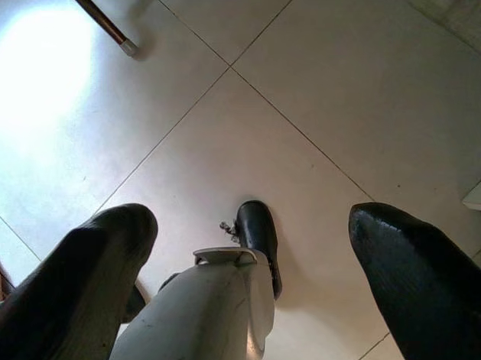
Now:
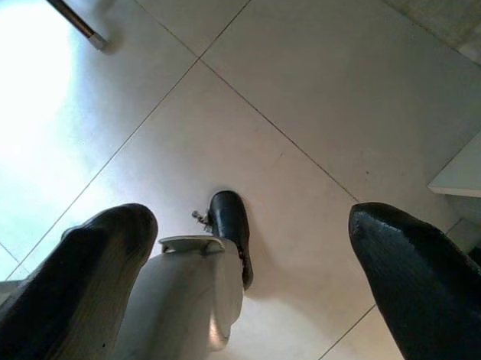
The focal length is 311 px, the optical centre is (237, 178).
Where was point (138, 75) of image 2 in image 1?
[169, 82]
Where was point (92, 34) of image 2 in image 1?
[123, 41]
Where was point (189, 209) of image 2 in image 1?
[216, 220]
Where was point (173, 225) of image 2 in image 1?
[200, 235]
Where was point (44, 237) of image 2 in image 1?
hidden
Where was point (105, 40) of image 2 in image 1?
[136, 46]
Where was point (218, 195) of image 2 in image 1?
[245, 205]
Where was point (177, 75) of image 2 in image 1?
[207, 83]
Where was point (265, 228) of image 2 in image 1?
[293, 240]
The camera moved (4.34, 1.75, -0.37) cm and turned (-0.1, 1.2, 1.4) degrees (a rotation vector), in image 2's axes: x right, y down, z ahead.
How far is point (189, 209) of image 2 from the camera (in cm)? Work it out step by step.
Match in image 1: (216, 220)
Lens distortion: small
With the camera's turn undone = (216, 220) rotated by (0.1, -1.2, -1.4) degrees = (210, 220)
Shift in x = 210 - 189 = 21 px
Pixels from centre = 210 - 237 = -27 px
Depth = (focal length · move right - pixels from centre · move ahead) / shift = (311 · 4.34 - (-27) · (-0.37)) / 21 = (1349.74 - 9.99) / 21 = 1339.75 / 21 = 63.8 cm
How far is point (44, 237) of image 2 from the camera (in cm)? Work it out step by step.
Match in image 1: hidden, so can't triangulate
Depth ≈ 67.0 cm
